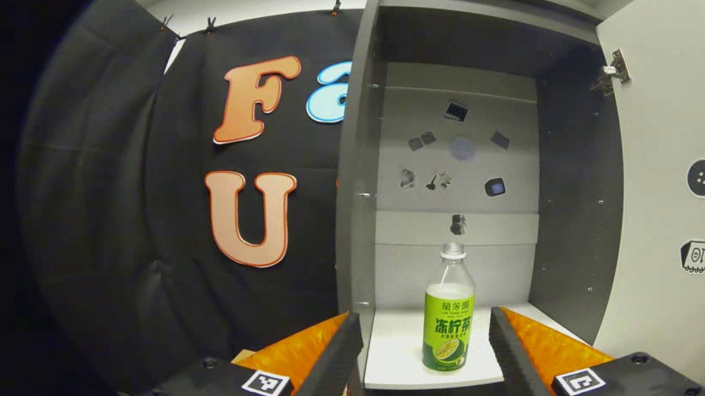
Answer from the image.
- Tell me how far into the scene the spot at pixel [575, 59] sits, measured from the camera. I need it in cm. No need to be exact.
- Looks like 32cm.
- Determine whether the spot at pixel [262, 121] is positioned farther from the camera than the spot at pixel [546, 99].
- yep
- Is the distance from the camera to the spot at pixel [277, 84] greater than the distance to the spot at pixel [632, 181]?
- yep
- What's the z-distance of the spot at pixel [366, 71] from the camera? I need it in cm. No need to be exact.
- The spot at pixel [366, 71] sits about 28cm away.
- What's the depth of the spot at pixel [596, 215] in this frame? I need it in cm. No need to be exact.
- Approximately 30cm.
- How far is it from the spot at pixel [596, 215] over to the spot at pixel [546, 99]? I need it in cm. No need to be exact.
- Looks like 33cm.
- What's the length of the vector from the spot at pixel [575, 59] to the spot at pixel [262, 121]? I need it in cm. No need to be exact.
- ~84cm
